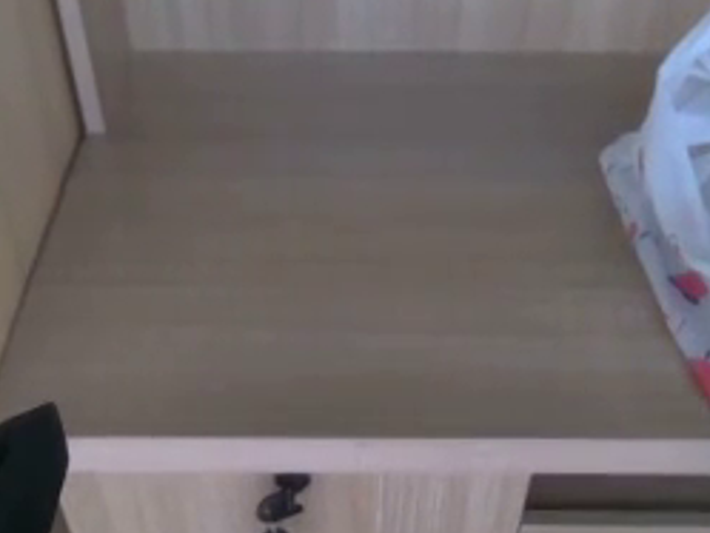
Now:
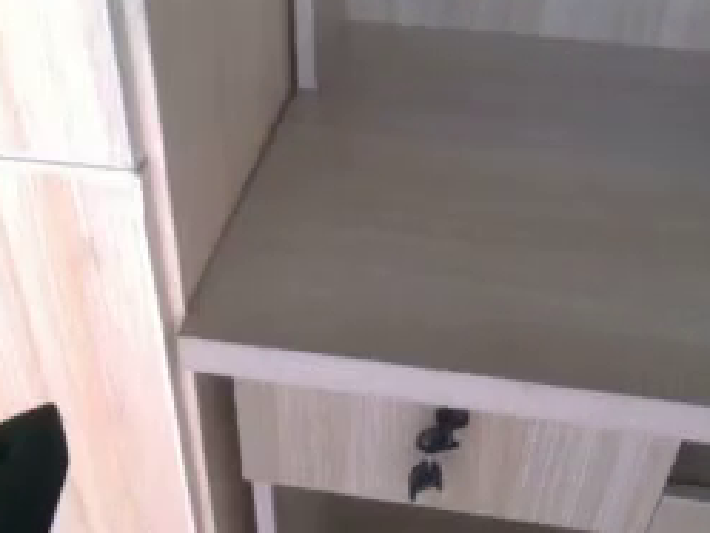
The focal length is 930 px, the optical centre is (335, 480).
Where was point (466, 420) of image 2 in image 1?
[307, 482]
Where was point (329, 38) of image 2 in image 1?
[113, 75]
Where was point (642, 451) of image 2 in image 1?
[493, 488]
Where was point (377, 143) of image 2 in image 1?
[179, 187]
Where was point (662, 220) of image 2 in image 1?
[483, 238]
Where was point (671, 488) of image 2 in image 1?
[528, 517]
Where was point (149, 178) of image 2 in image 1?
out of view
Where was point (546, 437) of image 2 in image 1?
[393, 486]
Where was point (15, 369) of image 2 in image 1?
out of view
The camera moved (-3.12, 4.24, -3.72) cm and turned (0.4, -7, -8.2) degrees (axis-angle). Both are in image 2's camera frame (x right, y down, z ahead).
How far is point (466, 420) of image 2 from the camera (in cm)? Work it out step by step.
Same point in image 1: (307, 482)
Lens distortion: small
Without the rotation = (307, 482) rotated by (-0.4, 7, 8.2) degrees = (420, 493)
Disparity in y = 493 - 420 = 73 px
Pixels from centre = 493 - 480 = 13 px
Depth = (focal length * move down - pixels from centre * move ahead) / disparity = (930 * 4.24 - 13 * (-3.72)) / 73 = (3943.2 - (-48.36)) / 73 = 3991.56 / 73 = 54.7 cm
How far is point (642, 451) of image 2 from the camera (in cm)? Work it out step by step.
Same point in image 1: (493, 488)
Lens distortion: small
Without the rotation = (493, 488) rotated by (-0.4, 7, 8.2) degrees = (609, 526)
Disparity in y = 526 - 451 = 75 px
Pixels from centre = 526 - 480 = 46 px
Depth = (focal length * move down - pixels from centre * move ahead) / disparity = (930 * 4.24 - 46 * (-3.72)) / 75 = (3943.2 - (-171.12)) / 75 = 4114.32 / 75 = 54.9 cm
